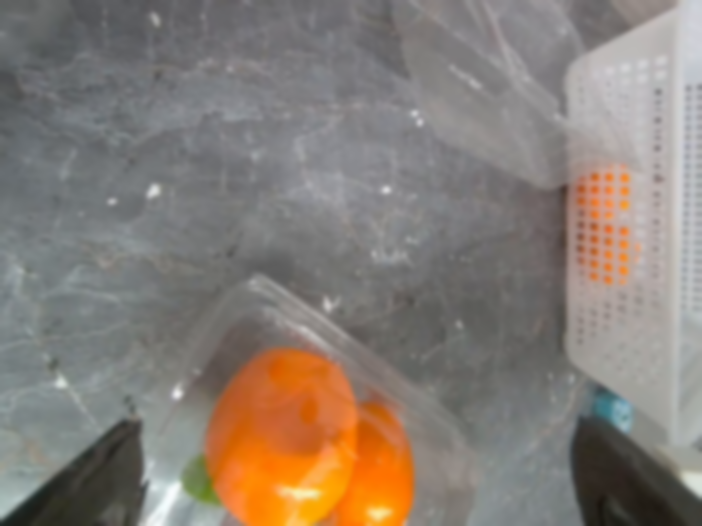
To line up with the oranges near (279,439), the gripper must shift left.
